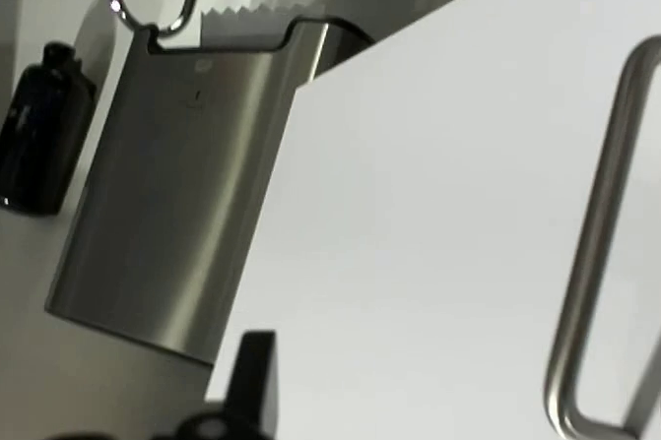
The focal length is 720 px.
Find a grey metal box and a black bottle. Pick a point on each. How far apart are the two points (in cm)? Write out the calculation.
Grey metal box: pixel (170, 195), depth ≈ 81.4 cm
Black bottle: pixel (42, 136), depth ≈ 121.7 cm
Difference across the image ≈ 33.8 cm
Depth difference = 121.7 − 81.4 = 40.3 cm
Total distance = √(difference across the image² + depth difference²) = √(33.8² + 40.3²) = 52.6 cm
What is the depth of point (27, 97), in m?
1.214
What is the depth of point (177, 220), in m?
0.796
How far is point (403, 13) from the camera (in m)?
0.950
